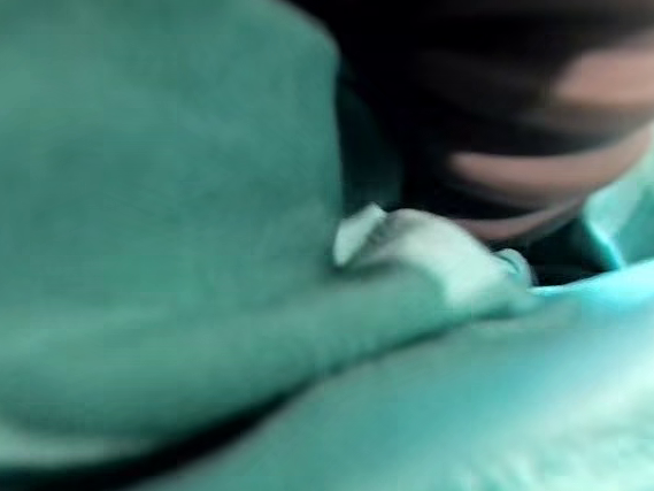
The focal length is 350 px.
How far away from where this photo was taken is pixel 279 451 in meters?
0.06

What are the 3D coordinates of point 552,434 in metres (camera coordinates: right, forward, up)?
(0.049, 0.075, -0.041)

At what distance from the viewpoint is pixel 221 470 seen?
1.82 inches

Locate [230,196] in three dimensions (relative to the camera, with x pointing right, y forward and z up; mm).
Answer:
(-15, 53, 8)

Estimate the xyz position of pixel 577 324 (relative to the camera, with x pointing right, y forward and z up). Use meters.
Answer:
(0.056, 0.077, -0.018)

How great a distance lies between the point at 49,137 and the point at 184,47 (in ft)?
0.07

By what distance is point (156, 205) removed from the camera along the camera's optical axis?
48mm

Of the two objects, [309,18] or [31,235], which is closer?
[31,235]

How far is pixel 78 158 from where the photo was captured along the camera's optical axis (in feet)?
0.14

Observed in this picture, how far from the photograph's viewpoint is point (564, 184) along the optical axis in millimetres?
83

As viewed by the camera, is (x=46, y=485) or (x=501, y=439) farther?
(x=501, y=439)

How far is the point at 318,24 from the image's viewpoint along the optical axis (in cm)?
6.7

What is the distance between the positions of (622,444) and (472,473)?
0.04 metres

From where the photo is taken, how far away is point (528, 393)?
0.08 metres

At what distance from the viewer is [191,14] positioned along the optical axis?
0.165ft

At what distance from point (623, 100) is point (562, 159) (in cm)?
1.5

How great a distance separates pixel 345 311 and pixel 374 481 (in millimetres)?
33

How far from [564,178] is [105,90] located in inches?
3.67

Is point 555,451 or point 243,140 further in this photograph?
point 555,451

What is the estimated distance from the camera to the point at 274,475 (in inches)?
2.41
